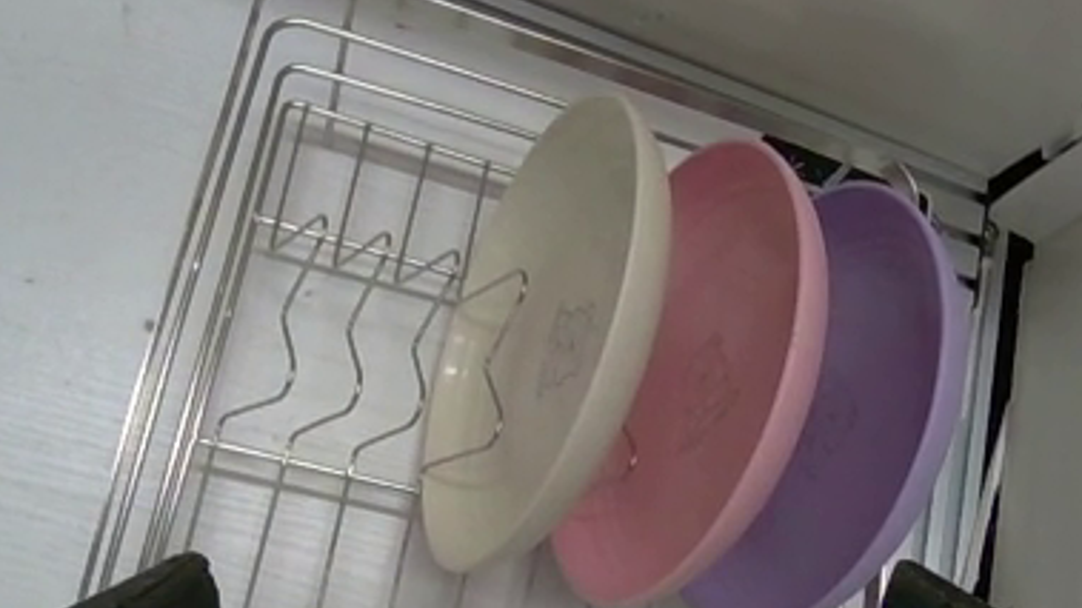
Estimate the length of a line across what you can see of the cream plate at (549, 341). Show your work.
Actual size ~ 18.5 cm
Edge pixels: (463, 573), (633, 109)
Apparent size = sqrt((633 - 463)**2 + (573 - 109)**2) = 494 px
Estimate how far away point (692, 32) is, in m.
0.62
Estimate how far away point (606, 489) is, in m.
0.49
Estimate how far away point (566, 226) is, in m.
0.47
